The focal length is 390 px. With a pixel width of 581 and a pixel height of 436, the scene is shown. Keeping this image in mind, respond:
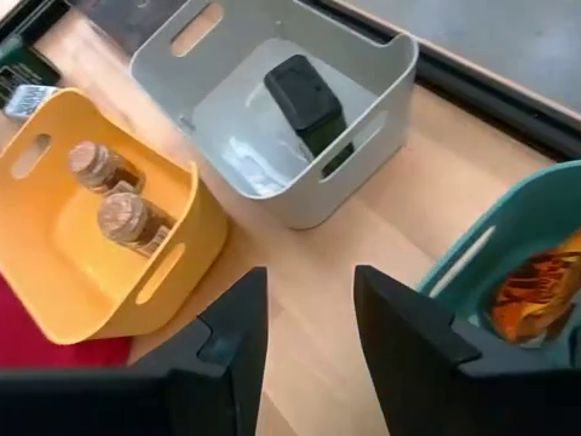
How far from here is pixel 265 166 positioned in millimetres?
330

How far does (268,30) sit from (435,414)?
371mm

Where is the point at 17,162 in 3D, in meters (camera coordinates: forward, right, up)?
(0.344, -0.249, 0.050)

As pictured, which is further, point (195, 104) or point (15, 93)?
point (15, 93)

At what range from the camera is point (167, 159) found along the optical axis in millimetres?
300

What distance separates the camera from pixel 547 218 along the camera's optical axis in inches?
8.61

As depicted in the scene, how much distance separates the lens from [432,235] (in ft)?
0.880

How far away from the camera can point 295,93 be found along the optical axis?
0.784ft

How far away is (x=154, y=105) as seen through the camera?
410 millimetres

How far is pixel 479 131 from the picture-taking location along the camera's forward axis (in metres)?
0.285

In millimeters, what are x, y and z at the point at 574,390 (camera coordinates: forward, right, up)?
(40, 28, -17)

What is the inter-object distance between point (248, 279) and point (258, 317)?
0.054ft

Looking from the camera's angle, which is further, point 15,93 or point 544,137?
point 15,93

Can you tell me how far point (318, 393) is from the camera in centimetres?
25.3

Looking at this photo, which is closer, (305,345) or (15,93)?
(305,345)

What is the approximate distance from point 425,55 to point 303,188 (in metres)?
0.163

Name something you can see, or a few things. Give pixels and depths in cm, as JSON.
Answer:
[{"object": "teal bin", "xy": [492, 262], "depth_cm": 23.2}, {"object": "dark tin", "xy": [303, 103], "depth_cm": 23.5}]

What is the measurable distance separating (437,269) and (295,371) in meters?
0.129
